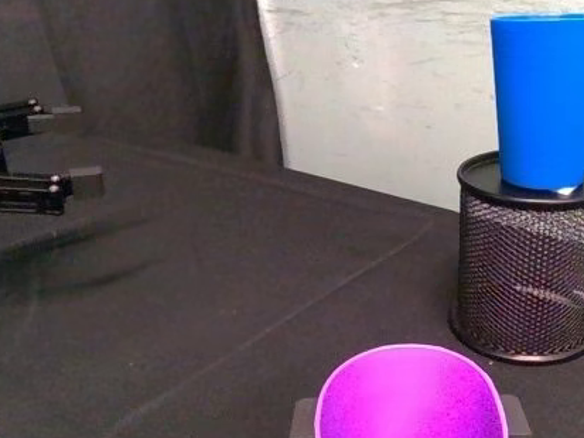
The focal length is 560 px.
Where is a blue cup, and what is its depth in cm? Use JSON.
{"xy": [552, 58], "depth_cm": 25.1}
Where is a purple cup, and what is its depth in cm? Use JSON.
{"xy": [410, 421], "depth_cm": 17.2}
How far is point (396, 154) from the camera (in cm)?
90.5
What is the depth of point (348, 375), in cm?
16.1
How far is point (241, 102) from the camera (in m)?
0.997
